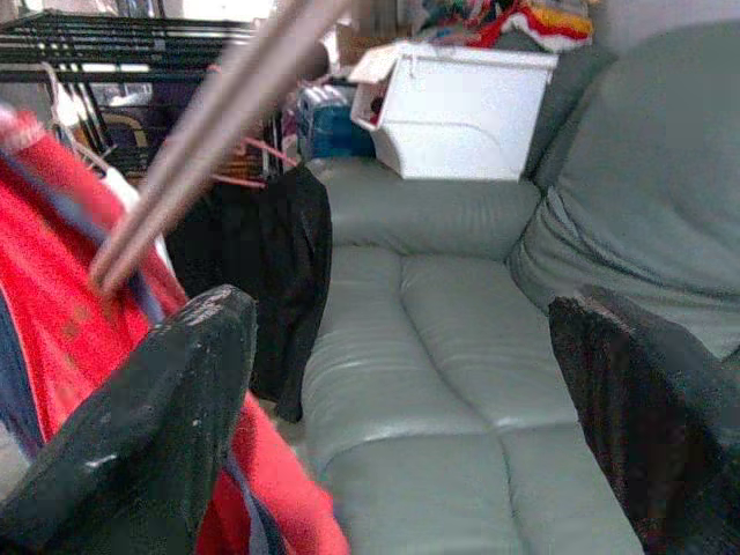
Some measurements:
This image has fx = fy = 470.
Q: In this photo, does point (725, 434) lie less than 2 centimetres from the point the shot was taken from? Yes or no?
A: no
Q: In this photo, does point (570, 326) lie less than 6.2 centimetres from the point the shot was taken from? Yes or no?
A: no
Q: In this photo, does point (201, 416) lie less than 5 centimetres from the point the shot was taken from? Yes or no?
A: no
